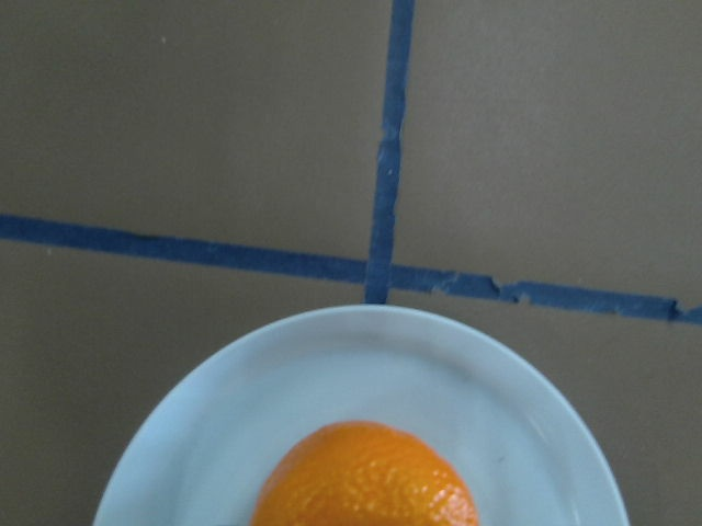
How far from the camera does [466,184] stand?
0.680 ft

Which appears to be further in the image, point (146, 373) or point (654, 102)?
point (654, 102)

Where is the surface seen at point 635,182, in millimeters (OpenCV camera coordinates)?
(119, -33, 212)

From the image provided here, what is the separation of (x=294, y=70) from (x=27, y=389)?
161 mm

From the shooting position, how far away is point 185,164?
7.95 inches

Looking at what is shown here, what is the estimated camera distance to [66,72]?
0.204 meters

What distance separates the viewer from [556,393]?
0.189 m

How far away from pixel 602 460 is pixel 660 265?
0.271 feet

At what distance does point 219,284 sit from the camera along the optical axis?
199mm

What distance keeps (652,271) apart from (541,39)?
10.9 centimetres

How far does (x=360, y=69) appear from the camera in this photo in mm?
213

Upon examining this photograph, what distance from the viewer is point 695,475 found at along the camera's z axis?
0.651ft

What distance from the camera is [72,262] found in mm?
196

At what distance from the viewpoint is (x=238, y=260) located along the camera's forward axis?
0.663 ft

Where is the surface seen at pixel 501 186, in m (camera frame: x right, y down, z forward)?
(0.062, -0.030, 0.208)

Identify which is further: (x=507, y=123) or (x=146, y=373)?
(x=507, y=123)

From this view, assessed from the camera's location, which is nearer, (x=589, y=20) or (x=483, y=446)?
(x=483, y=446)

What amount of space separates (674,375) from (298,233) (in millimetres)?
162

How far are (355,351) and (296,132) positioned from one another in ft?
0.300

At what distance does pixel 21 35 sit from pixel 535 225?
224 millimetres

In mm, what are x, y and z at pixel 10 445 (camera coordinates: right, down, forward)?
(-124, 67, 184)
